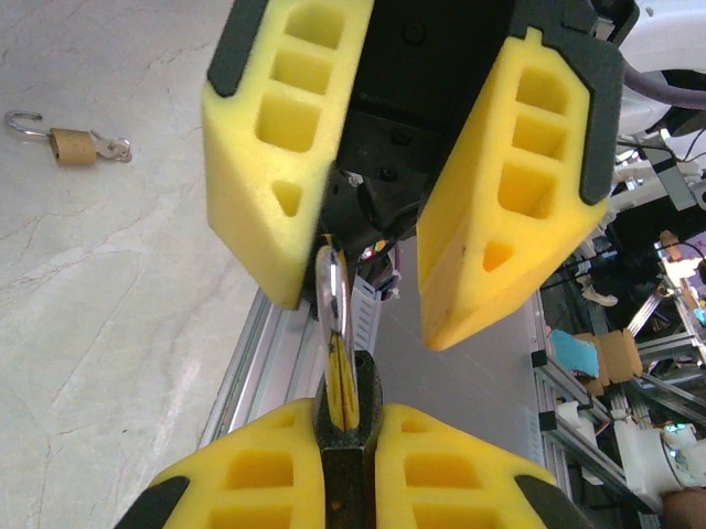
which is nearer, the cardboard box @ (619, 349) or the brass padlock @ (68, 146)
brass padlock

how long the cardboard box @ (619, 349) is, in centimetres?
34.3

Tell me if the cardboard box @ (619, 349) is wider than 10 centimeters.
yes

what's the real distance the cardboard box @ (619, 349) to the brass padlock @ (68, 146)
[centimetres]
334.9

